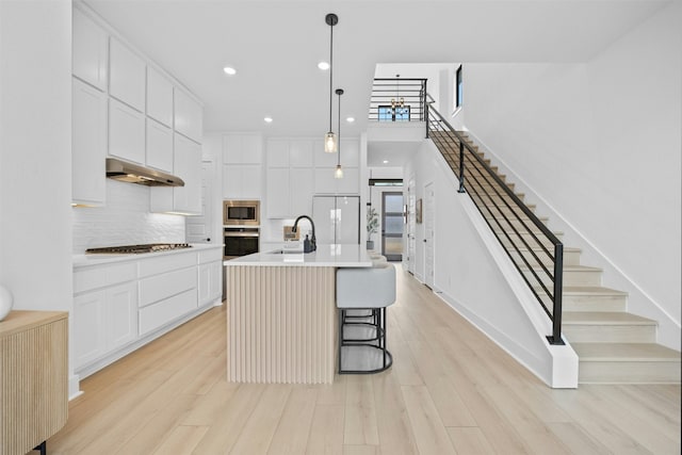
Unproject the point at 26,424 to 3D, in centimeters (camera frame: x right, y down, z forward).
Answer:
(-141, 88, 152)

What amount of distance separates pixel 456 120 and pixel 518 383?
6.87m

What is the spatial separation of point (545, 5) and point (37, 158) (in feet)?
12.1

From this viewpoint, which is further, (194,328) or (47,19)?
(194,328)

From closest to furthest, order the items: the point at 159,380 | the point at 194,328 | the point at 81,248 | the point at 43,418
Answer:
the point at 43,418 → the point at 159,380 → the point at 81,248 → the point at 194,328

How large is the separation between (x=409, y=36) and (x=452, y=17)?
1.32 ft

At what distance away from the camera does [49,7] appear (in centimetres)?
207

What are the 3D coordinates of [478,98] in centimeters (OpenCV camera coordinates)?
(259, -242, 637)

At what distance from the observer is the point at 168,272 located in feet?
11.3

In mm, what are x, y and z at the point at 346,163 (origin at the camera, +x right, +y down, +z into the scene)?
(108, -1175, 6238)

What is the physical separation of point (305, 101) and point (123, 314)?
3.30m

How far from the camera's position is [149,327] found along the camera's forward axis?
10.3 feet

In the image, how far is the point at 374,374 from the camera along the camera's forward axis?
2590 millimetres

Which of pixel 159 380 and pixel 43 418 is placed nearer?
pixel 43 418

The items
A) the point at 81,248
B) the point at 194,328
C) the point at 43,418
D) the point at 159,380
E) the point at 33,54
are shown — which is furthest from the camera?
the point at 194,328

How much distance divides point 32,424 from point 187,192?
313cm

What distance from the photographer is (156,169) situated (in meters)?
3.68

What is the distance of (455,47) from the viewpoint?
128 inches

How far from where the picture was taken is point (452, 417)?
2031 millimetres

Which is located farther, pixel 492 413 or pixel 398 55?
pixel 398 55

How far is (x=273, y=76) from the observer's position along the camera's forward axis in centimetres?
386

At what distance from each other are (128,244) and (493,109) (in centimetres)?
567

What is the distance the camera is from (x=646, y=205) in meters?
2.67
